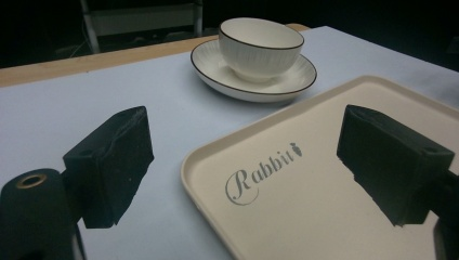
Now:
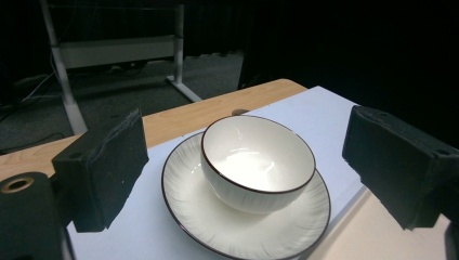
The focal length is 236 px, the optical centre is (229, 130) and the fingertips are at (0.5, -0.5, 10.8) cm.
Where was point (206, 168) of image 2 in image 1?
[226, 41]
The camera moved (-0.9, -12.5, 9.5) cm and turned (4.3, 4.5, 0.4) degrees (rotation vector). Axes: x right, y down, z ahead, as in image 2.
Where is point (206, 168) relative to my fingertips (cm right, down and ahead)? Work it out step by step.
Same point in image 1: (226, 41)
Lens distortion: small
Without the rotation = (226, 41) rotated by (-4.3, -4.5, -0.4) degrees = (207, 60)
Disparity in y = 60 - 168 = -108 px
Pixels from centre = 60 - 130 = -70 px
Depth = (focal length * move down - pixels from centre * move ahead) / disparity = (236 * (-12.5) - (-70) * 9.5) / (-108) = (-2950 - (-665)) / (-108) = -2285 / (-108) = 21.2 cm
Right of the camera = (x - centre x) * depth / focal length = (206 - 229) * 21.2 / 236 = -2.1 cm
Down from the camera = (y - centre y) * depth / focal length = (168 - 130) * 21.2 / 236 = 3.4 cm
From the fingertips = (right, down, depth) - fingertips = (-2.1, 3.4, 21.2) - (0.5, -0.5, 10.8) = (-2.6, 3.9, 10.4) cm
Between the fingers? no
